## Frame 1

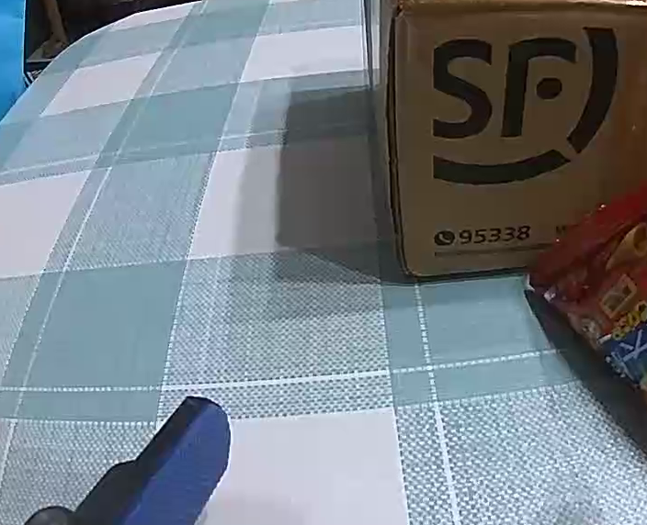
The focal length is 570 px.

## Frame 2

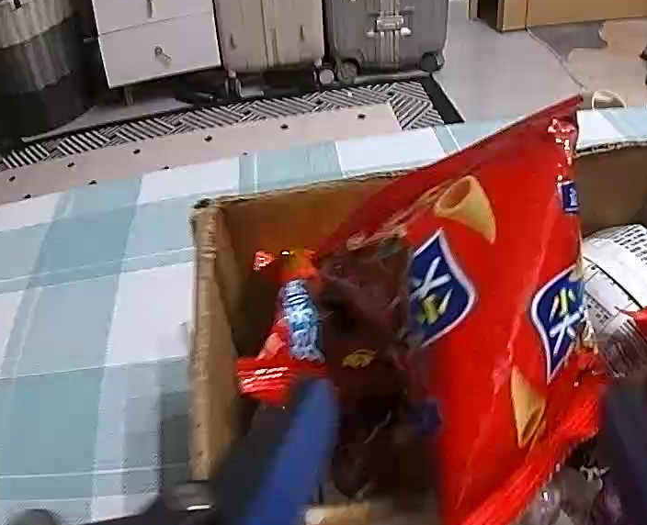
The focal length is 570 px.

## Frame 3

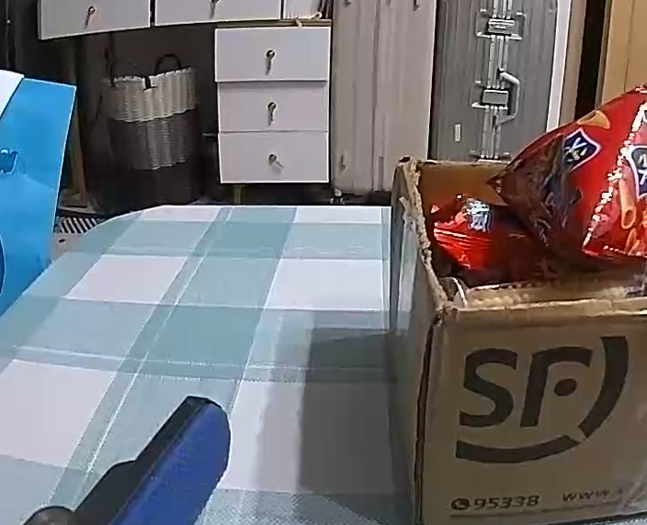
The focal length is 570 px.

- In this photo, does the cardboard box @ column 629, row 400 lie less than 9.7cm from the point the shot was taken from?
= no
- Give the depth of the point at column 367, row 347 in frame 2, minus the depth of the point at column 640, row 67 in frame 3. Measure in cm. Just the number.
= -174.1
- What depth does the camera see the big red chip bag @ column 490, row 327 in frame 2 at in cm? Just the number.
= 10.7
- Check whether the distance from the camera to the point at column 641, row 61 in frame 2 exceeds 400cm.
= no
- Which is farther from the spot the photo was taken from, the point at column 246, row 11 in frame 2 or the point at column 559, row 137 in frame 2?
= point at column 246, row 11 in frame 2
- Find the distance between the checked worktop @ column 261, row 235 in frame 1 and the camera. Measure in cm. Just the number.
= 24.1
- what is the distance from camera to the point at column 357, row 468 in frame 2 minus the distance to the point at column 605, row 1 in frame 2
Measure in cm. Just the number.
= -184.7
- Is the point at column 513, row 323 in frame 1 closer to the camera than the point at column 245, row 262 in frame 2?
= yes
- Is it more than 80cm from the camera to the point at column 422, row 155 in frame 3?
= yes
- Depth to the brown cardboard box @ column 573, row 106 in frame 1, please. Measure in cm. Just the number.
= 14.7
